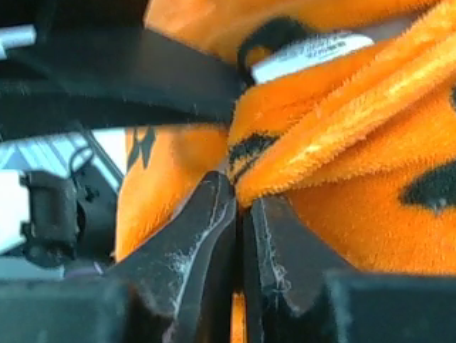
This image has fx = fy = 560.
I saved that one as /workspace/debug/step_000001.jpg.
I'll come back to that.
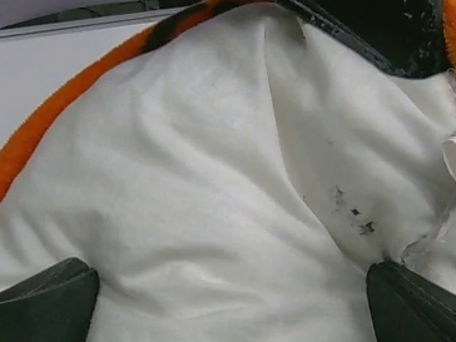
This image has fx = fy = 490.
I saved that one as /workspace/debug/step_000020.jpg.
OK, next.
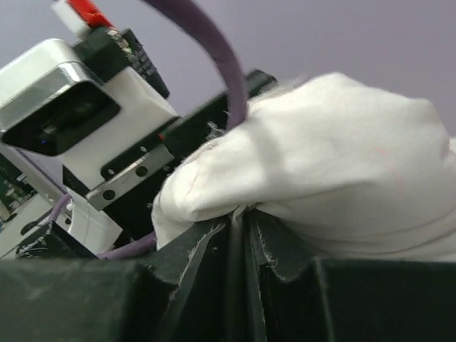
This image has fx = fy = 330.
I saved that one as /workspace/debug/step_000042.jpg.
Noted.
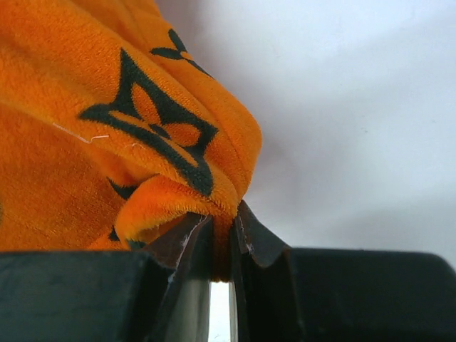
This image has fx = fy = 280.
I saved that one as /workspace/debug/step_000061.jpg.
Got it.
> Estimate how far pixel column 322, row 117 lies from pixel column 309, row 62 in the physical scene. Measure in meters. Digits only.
0.059
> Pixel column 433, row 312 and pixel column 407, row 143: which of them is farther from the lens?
pixel column 407, row 143
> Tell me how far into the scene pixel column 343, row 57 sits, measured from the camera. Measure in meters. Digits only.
0.270
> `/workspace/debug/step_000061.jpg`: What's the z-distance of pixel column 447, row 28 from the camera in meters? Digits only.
0.253
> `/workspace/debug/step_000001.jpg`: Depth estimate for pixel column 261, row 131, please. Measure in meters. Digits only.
0.135
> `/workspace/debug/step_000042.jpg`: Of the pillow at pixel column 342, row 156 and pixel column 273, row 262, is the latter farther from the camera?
No.
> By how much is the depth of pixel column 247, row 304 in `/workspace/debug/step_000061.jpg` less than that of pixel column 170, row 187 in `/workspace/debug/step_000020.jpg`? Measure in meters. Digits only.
0.055
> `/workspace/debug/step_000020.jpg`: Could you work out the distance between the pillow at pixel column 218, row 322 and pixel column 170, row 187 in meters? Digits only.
0.038
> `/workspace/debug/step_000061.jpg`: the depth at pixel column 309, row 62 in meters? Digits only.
0.278
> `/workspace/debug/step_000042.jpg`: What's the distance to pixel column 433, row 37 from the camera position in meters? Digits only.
0.576
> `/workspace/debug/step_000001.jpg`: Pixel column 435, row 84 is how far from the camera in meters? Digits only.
0.118
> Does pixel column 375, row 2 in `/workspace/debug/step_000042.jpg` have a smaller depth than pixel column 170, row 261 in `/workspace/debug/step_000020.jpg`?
No.
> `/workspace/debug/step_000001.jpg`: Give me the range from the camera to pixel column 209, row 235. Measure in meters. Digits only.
0.100
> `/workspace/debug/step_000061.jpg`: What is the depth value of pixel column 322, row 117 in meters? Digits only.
0.269
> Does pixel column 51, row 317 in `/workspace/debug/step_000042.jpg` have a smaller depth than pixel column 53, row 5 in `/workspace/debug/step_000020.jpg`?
Yes.
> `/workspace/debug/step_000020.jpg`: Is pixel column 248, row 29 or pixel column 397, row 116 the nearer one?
pixel column 397, row 116
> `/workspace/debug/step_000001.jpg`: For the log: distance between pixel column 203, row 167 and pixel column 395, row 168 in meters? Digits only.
0.057
